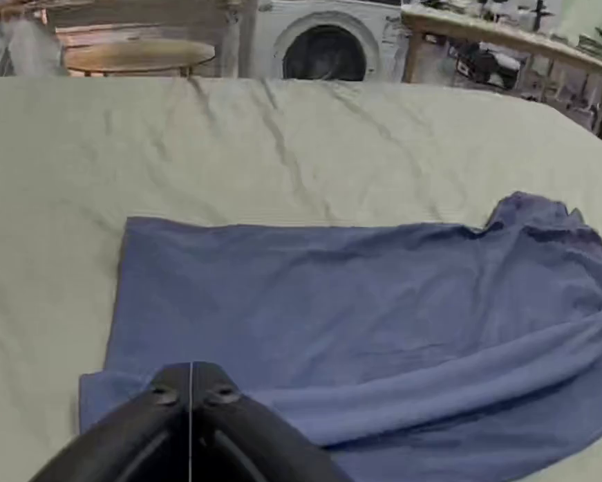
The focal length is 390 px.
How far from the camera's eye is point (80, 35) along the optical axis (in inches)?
51.96

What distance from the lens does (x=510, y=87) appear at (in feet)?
13.075

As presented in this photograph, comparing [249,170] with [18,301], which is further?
[249,170]

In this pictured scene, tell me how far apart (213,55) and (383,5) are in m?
0.762

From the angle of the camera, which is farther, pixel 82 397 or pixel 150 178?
pixel 150 178

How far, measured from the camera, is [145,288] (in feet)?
1.048

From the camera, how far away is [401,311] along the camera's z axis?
0.362m

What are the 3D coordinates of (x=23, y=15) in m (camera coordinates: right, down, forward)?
(-0.991, -0.847, 1.035)

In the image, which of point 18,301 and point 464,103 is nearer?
point 18,301

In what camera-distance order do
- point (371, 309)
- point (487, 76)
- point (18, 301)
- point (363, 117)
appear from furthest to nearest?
1. point (487, 76)
2. point (363, 117)
3. point (371, 309)
4. point (18, 301)

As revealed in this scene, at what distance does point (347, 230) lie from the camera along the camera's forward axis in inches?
17.05

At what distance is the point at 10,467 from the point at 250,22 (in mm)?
1495

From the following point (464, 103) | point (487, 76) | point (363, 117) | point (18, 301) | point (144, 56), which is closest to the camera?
point (18, 301)

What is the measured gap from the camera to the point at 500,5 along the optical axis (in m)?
3.568

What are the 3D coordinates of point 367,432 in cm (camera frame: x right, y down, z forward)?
(5.2, 13.2, 25.9)

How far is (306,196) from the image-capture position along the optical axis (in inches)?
19.18

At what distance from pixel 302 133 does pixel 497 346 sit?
443mm

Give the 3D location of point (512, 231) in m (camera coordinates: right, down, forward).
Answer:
(0.267, -0.005, 0.460)

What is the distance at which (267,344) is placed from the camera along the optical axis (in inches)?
12.10

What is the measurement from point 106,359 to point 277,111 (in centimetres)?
56.9

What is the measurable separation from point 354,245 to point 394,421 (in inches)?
7.61

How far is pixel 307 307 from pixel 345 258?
0.080 m

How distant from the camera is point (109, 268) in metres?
0.329
